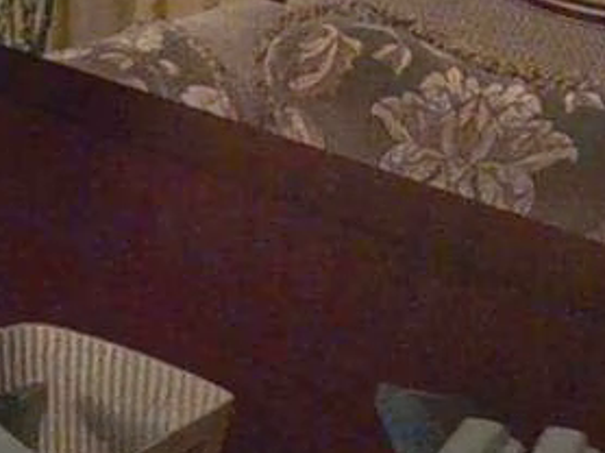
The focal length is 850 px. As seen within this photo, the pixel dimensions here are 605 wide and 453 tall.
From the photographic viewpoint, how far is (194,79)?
1.374m

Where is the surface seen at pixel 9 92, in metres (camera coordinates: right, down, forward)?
(-0.188, -0.087, 0.527)

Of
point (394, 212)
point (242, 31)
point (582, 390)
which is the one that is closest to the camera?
point (582, 390)

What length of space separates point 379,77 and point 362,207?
3.348ft

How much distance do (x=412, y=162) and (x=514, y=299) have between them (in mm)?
1042

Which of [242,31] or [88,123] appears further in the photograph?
[242,31]

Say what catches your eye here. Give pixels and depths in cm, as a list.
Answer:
- small tan ribbed paper sleeve (120, 388): 22.1 cm

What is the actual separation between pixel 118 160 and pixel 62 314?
0.492ft

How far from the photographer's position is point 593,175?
1.340m

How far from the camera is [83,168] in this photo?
1.452 ft

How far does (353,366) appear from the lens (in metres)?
0.328

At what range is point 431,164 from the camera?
55.49 inches

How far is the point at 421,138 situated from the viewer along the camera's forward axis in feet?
4.645

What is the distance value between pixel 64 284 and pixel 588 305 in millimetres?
225

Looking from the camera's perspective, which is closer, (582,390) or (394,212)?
(582,390)

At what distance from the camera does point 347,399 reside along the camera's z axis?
313mm

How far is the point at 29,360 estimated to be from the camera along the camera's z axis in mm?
223

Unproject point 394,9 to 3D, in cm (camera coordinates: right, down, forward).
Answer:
(16.4, -39.6, 158.9)
